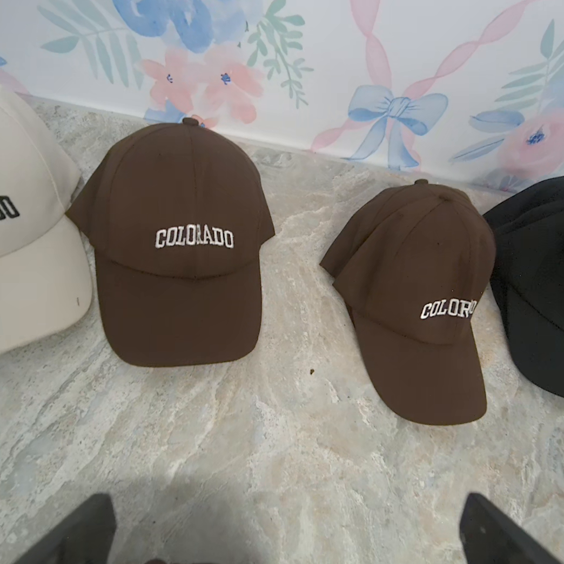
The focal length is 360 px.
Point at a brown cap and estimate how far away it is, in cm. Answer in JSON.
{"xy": [172, 213], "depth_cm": 32.5}
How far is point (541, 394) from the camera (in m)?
0.47
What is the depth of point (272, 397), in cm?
35.9
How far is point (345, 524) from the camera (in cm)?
33.0
